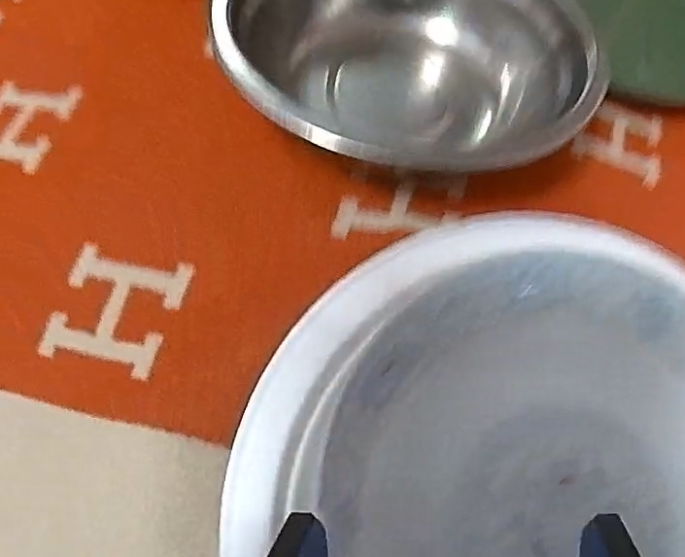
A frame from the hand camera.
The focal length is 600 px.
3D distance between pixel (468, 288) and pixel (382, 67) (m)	0.118
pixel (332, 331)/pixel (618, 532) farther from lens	pixel (332, 331)
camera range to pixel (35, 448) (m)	0.177
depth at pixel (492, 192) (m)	0.236
